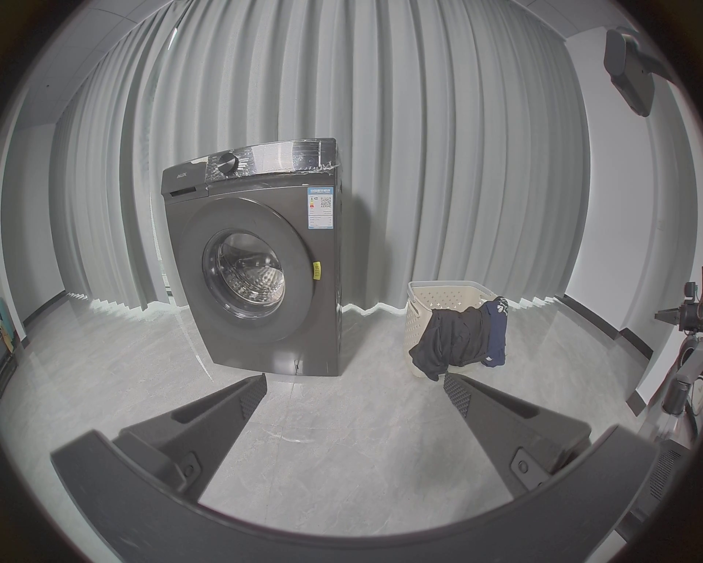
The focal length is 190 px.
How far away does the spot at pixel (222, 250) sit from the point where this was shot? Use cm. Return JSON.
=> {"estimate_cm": 58.2}
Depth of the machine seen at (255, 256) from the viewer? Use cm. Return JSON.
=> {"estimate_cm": 63.7}
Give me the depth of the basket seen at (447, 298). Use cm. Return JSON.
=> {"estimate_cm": 85.2}
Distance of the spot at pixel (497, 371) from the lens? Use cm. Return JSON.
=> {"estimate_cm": 72.1}
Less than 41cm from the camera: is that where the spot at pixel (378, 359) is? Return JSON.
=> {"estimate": false}
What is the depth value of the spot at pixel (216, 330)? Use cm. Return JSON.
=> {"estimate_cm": 64.6}
